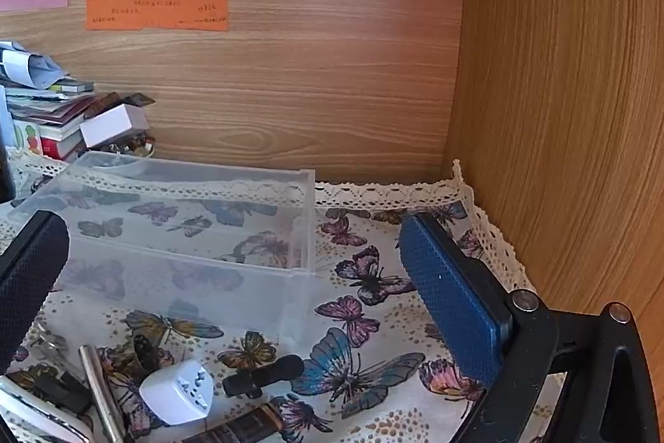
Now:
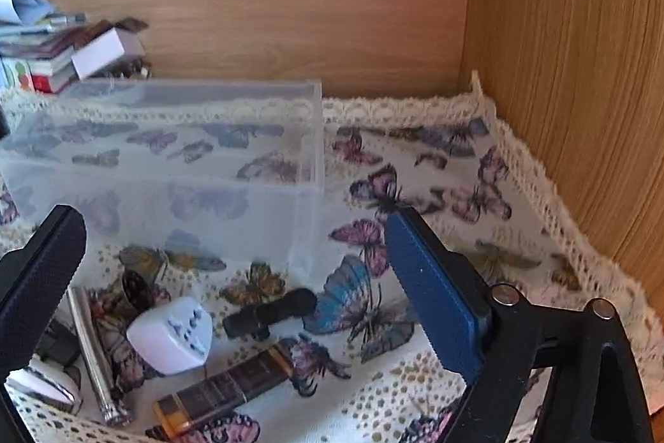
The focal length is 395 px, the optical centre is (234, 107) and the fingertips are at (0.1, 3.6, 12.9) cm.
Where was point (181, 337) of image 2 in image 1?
[188, 394]
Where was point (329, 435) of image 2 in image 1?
out of view
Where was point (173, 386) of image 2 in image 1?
[177, 435]
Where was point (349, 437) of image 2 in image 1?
out of view
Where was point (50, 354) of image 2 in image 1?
[64, 404]
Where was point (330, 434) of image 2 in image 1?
out of view
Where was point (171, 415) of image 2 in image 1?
out of view
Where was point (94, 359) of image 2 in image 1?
[107, 409]
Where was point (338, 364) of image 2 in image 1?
[321, 420]
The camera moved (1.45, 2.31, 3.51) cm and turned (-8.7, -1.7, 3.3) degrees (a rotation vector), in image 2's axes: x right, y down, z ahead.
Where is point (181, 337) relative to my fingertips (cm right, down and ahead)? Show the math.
Match in image 1: (188, 394)
Lens distortion: noticeable, but triangulation still works here
Corrected for the turn = (188, 394) rotated by (8.7, 1.7, -3.3) degrees = (217, 312)
Disparity in x = 217 - 181 = 36 px
Pixels from centre = 217 - 234 = -17 px
Depth = (focal length * move right - pixels from centre * move ahead) / disparity = (395 * 1.45 - (-17) * 3.51) / 36 = (572.75 - (-59.67)) / 36 = 632.42 / 36 = 17.6 cm
Right of the camera ~ -2.7 cm
Down from the camera ~ 11.8 cm
From the fingertips = (right, down, depth) - fingertips = (-2.7, 11.8, 17.6) - (0.1, 3.6, 12.9) = (-2.8, 8.2, 4.7) cm
Between the fingers? no
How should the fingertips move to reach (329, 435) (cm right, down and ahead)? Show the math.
Match in image 1: out of view, so can't triangulate
Estimated depth ~ 13.2 cm
Right of the camera ~ 4.4 cm
Down from the camera ~ 15.2 cm
From the fingertips = (right, down, depth) - fingertips = (4.4, 15.2, 13.2) - (0.1, 3.6, 12.9) = (4.3, 11.6, 0.3) cm
Between the fingers? no
